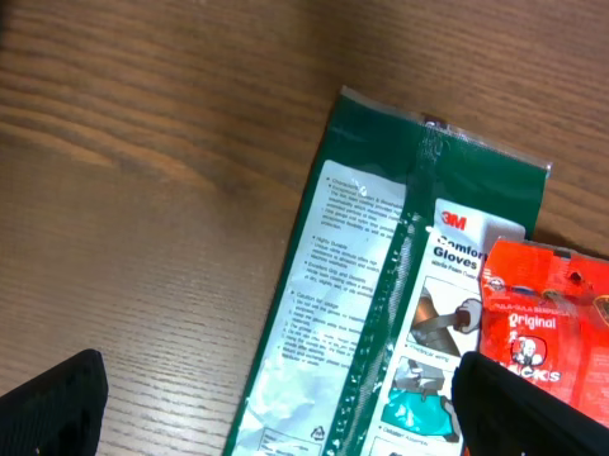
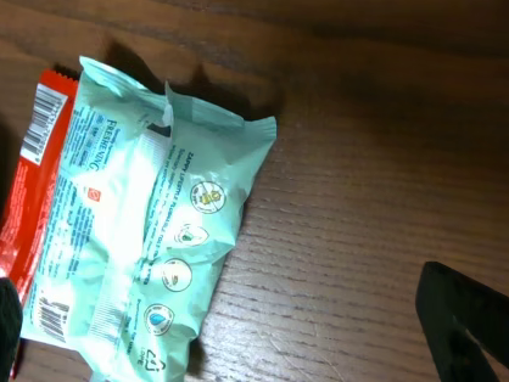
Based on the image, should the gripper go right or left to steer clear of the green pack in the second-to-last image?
left
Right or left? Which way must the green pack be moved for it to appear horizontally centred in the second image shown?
right
